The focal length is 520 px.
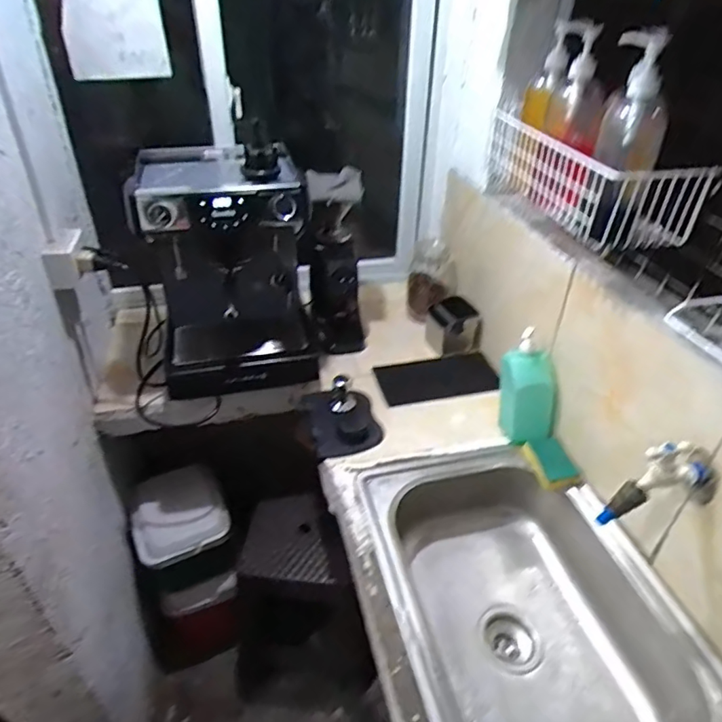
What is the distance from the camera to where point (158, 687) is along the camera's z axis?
1.340m

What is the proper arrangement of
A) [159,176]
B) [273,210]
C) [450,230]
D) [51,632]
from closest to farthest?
[51,632], [273,210], [159,176], [450,230]

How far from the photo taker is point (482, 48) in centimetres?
122.8

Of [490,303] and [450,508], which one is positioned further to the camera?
[490,303]

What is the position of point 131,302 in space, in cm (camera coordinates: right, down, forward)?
(-68.8, -17.4, 156.7)

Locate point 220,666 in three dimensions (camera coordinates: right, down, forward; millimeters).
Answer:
(-390, 844, 1449)

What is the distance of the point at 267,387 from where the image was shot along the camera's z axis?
119.6 cm

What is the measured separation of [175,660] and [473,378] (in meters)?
1.114

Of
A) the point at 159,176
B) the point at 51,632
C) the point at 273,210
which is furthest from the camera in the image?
the point at 159,176

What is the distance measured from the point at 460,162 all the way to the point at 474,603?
3.518 ft

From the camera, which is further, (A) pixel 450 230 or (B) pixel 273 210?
(A) pixel 450 230

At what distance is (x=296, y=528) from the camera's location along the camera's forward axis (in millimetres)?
1289

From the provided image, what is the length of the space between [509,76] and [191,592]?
143.2cm

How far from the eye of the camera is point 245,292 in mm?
1211

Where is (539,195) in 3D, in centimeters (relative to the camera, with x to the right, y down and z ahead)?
(31.5, -29.2, 92.6)

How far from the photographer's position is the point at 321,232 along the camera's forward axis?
50.54 inches

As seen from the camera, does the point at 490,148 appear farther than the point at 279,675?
No

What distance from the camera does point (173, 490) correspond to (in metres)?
1.328

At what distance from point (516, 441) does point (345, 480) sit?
1.169 ft

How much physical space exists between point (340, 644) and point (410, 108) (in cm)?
147.4

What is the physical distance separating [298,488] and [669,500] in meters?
0.873

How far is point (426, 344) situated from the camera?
133.9 centimetres

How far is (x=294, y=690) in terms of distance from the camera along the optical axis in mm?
1405
